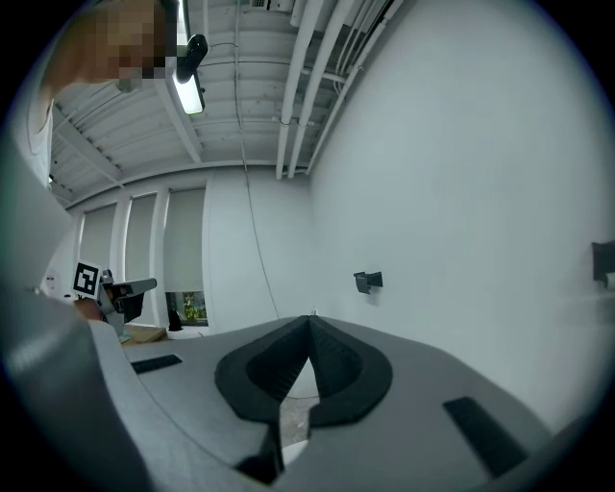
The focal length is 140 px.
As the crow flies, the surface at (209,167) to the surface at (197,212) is 72 cm.
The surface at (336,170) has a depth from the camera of 133 cm.
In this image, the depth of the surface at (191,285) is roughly 164 cm.
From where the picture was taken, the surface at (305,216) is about 207 cm away.
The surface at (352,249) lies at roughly 118 cm from the camera.
